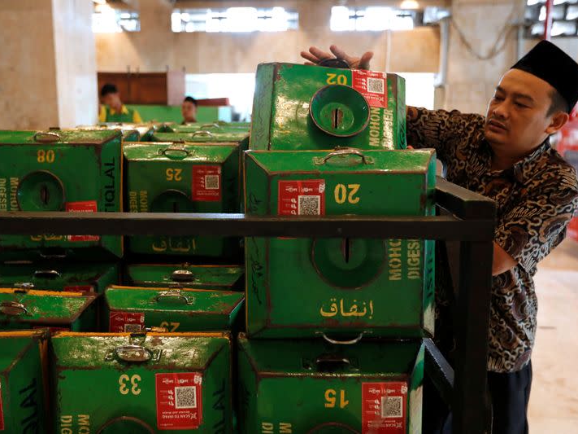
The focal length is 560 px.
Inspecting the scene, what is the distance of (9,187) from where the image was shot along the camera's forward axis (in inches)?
67.6

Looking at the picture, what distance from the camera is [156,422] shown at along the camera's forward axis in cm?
120

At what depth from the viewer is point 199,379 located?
3.97ft

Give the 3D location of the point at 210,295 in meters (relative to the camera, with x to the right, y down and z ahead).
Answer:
(-0.21, 0.21, 1.51)

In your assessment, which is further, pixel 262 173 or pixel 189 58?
pixel 189 58

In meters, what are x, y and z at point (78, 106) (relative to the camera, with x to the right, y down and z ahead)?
(-2.07, -1.09, 5.47)

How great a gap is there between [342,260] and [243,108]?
14647mm

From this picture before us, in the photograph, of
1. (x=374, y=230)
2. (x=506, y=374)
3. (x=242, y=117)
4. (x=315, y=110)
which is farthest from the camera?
(x=242, y=117)

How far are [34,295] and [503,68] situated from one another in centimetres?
1304

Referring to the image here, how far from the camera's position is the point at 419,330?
124 centimetres

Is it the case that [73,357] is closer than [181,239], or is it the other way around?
[73,357]

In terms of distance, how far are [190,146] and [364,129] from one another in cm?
67

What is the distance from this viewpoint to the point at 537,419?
305cm

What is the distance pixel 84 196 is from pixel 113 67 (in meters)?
14.0

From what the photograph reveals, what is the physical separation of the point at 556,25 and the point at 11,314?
15457mm

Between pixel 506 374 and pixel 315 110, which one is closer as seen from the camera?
pixel 315 110

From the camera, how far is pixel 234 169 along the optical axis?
186 centimetres

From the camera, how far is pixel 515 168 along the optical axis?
168 cm

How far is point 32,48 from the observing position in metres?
4.97

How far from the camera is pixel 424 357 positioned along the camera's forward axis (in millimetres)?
1415

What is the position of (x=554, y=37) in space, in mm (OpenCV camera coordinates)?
(6577, -4425, 13883)

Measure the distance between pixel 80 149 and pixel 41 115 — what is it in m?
3.81

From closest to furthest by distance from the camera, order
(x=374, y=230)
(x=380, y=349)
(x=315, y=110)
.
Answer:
(x=374, y=230)
(x=380, y=349)
(x=315, y=110)
